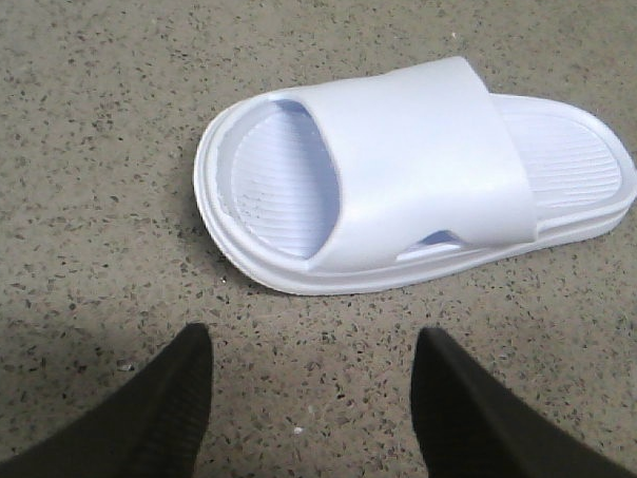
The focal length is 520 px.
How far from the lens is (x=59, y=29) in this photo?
22.9 cm

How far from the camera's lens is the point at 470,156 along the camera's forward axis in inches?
8.05

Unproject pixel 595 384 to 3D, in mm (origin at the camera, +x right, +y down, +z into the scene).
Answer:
(129, 68, 248)

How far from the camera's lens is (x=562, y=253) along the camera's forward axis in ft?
0.908

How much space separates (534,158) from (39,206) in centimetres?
21.8

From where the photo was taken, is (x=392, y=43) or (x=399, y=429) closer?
(x=399, y=429)

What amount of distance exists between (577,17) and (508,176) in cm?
26.8

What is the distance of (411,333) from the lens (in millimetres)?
225

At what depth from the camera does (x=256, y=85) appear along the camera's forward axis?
0.254m

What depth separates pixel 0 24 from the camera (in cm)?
21.9

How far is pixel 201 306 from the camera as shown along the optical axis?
0.652ft

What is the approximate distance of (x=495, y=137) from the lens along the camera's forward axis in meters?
0.209

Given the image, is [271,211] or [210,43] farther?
[210,43]

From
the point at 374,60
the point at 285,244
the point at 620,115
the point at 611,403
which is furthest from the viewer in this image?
the point at 620,115

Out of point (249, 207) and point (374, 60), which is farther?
point (374, 60)

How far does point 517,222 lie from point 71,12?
216 mm

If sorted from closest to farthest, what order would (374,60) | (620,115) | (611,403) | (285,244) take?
(285,244) → (611,403) → (374,60) → (620,115)

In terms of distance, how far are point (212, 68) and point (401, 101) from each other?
0.316ft

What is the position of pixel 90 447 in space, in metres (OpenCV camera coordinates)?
(-0.029, 0.027, 0.068)

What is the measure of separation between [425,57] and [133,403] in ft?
0.923

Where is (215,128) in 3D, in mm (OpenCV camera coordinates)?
(-41, -44, 203)

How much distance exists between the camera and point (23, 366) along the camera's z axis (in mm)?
170

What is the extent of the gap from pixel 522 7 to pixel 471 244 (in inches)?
9.78
